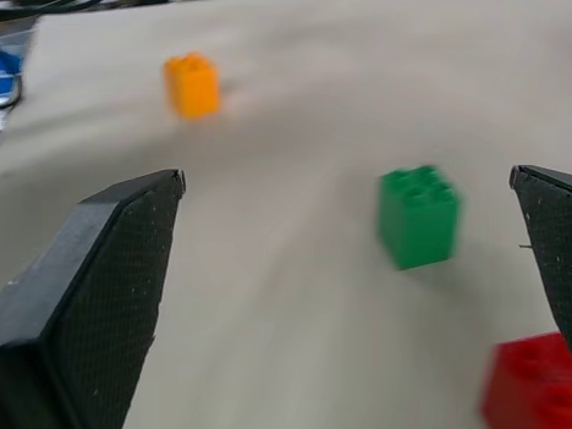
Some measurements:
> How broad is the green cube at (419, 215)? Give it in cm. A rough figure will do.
4
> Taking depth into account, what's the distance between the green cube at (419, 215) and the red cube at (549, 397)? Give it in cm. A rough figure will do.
10
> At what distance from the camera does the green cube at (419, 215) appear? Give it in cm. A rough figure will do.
22
